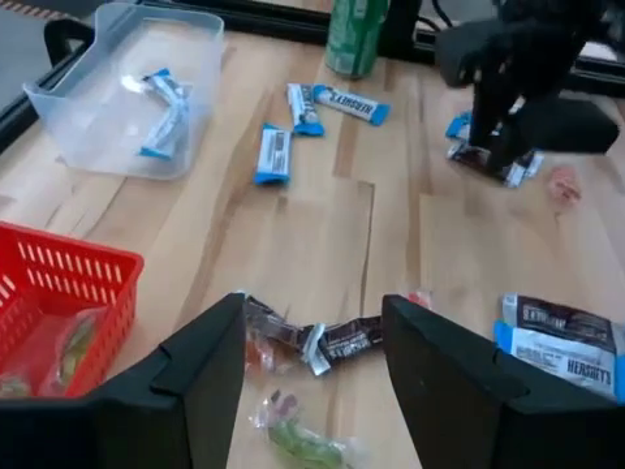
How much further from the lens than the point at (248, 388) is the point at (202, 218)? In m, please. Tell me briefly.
0.092 metres behind.

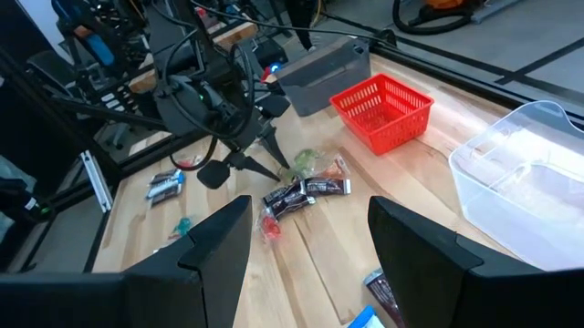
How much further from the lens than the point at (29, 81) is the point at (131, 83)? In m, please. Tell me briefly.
0.915 metres behind.

